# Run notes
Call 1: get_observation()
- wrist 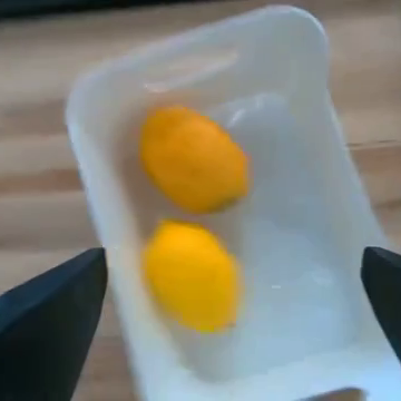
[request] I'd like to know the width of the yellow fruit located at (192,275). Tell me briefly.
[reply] I'd say 6.6 centimeters.
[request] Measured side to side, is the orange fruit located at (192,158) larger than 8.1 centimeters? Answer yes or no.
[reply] no
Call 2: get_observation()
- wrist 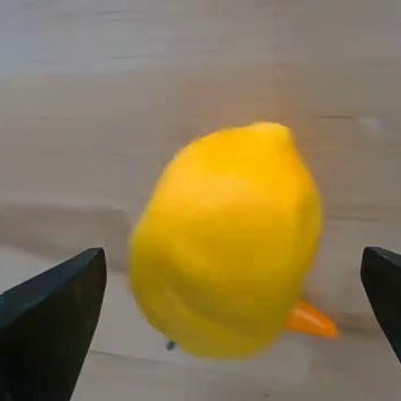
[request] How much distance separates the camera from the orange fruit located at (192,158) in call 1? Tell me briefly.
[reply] About 20.7 centimeters.
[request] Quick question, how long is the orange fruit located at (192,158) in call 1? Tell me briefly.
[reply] I'd guess 7.6 centimeters.
